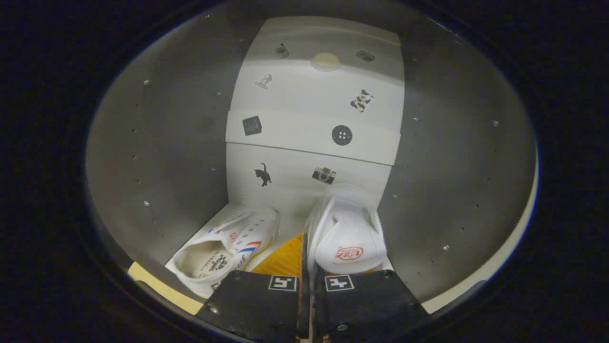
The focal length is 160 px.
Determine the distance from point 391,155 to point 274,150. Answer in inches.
roughly 9.0 inches
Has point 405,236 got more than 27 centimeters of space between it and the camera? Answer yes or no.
no
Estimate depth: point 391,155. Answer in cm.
roughly 27.5 centimeters
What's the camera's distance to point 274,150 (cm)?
roughly 28.3 centimeters
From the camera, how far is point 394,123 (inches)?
roughly 10.1 inches
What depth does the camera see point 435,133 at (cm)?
roughly 15.8 centimeters
